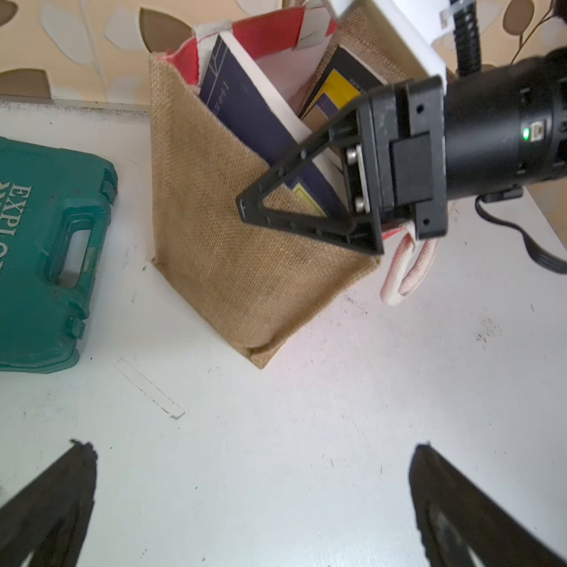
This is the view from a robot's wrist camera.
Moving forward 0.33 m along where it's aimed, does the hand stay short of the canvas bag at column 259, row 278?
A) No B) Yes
A)
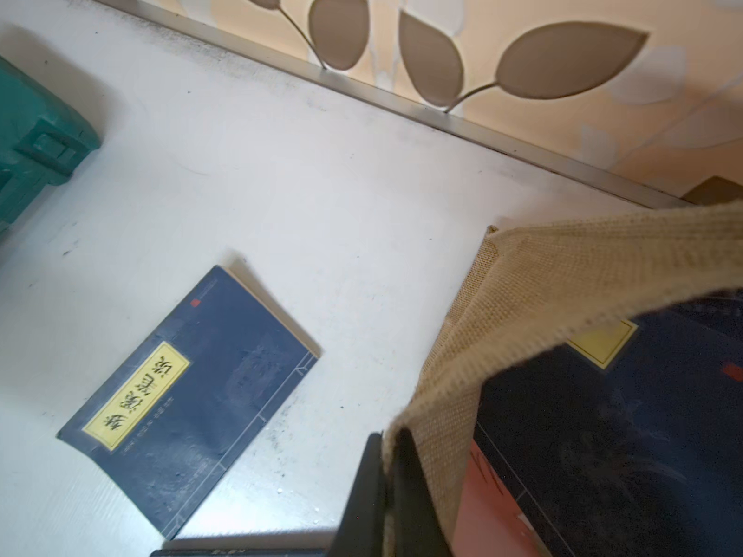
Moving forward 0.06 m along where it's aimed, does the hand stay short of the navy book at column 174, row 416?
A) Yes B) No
A)
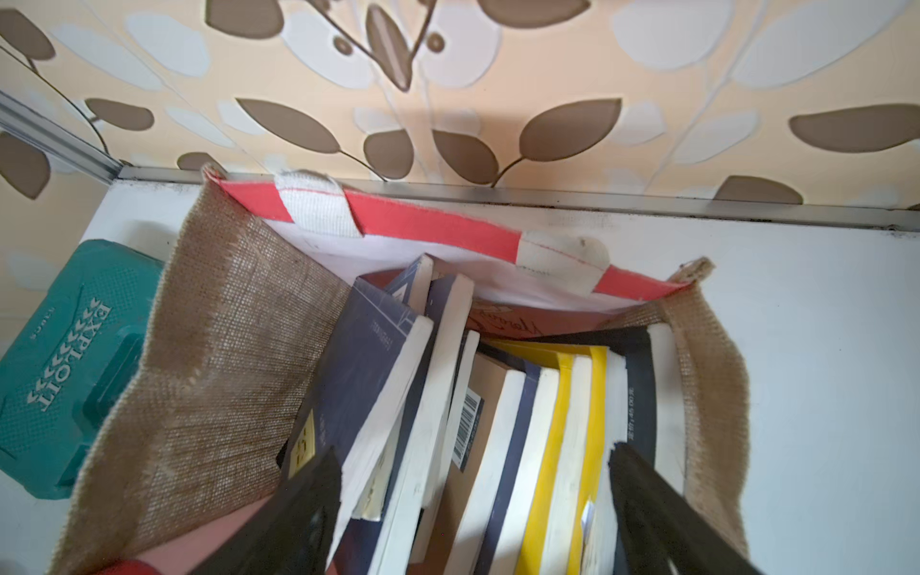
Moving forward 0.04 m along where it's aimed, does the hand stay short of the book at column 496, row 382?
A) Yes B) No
A)
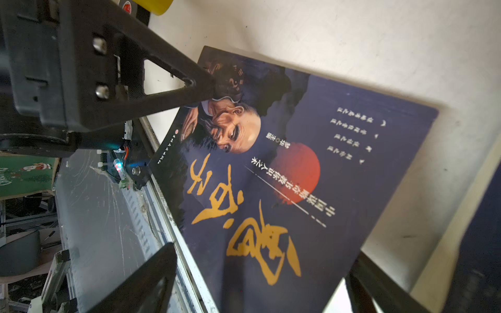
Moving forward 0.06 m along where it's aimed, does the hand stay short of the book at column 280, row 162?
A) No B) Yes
A)
